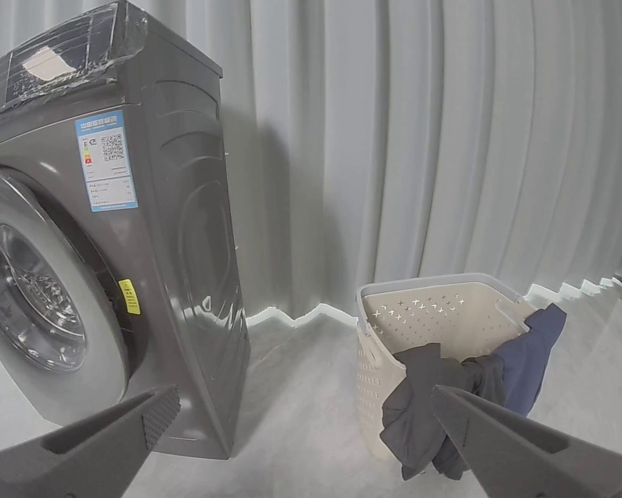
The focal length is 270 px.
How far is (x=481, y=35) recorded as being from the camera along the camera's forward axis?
642 millimetres

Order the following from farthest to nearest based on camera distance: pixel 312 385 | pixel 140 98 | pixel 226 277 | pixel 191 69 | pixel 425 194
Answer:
pixel 425 194 → pixel 312 385 → pixel 226 277 → pixel 191 69 → pixel 140 98

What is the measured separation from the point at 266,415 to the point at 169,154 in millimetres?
658

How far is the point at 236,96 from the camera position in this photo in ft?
2.353

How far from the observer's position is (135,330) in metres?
0.341

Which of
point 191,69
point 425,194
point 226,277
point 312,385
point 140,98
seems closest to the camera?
point 140,98

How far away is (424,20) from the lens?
0.621 metres

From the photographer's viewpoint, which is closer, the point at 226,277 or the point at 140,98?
the point at 140,98

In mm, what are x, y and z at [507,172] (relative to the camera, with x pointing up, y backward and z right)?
(277, -847, 714)

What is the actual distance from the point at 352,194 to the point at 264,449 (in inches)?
29.85

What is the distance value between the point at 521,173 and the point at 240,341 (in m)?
1.088

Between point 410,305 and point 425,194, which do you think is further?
point 425,194

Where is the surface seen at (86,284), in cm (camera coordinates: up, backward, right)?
(-4.1, -25.6, -25.8)

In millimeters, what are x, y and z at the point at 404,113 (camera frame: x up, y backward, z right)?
(420, -773, 290)

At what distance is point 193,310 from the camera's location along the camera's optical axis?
0.405 metres

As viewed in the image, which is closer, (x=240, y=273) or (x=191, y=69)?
(x=191, y=69)

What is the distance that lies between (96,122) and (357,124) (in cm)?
68.9

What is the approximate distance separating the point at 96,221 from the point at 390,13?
937mm

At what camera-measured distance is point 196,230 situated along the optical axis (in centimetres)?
42.9

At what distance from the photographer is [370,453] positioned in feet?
1.796

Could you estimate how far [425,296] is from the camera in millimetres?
626

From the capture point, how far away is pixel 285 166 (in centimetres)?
78.5

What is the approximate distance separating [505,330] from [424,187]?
48.6 cm
